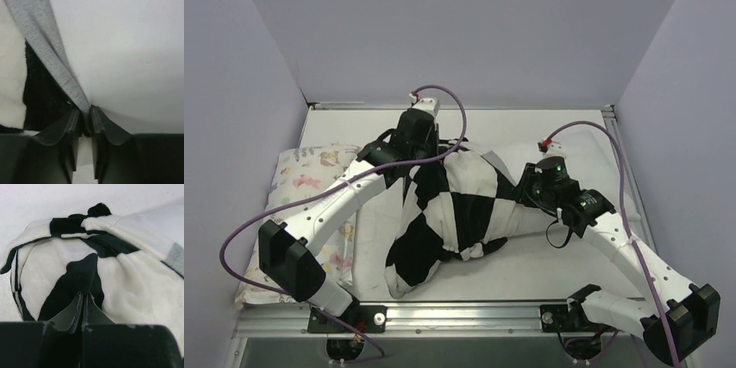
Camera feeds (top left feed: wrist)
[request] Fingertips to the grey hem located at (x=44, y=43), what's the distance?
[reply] 6.7 cm
